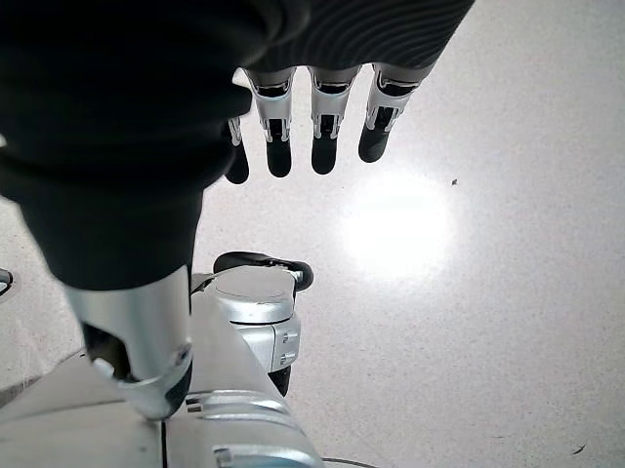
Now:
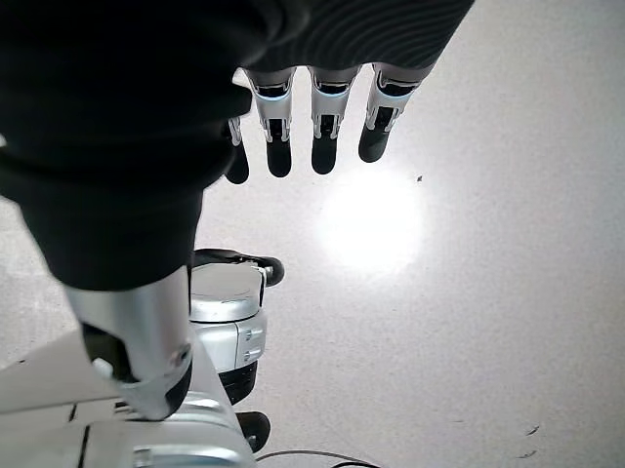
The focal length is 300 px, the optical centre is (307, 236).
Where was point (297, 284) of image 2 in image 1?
[326, 289]
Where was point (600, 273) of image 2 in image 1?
out of view
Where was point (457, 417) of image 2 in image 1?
[496, 433]
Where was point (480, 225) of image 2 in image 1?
[520, 230]
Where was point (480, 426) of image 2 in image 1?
[521, 444]
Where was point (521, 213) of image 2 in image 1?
[565, 217]
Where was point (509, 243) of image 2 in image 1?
[552, 249]
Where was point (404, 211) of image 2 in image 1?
[438, 215]
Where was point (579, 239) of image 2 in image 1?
out of view
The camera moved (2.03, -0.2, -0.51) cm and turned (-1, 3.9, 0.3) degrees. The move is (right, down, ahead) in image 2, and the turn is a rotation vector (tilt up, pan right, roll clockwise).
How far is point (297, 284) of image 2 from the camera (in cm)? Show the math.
In image 1: (326, 289)
Lens distortion: small
Without the rotation = (326, 289) rotated by (1, -3.9, -0.3) degrees = (306, 283)
Disparity in x = 306 - 297 = 9 px, too small to triangulate
Estimated depth: about 62.9 cm
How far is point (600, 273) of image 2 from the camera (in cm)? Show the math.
In image 1: out of view, so can't triangulate
Estimated depth: about 67.2 cm
